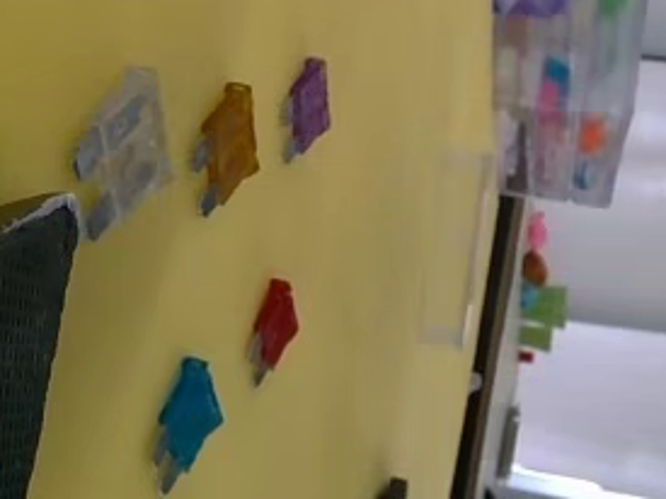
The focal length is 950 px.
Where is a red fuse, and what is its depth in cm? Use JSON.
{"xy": [277, 325], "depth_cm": 20.1}
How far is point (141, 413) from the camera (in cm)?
14.1
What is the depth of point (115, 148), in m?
0.120
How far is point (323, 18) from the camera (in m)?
0.214
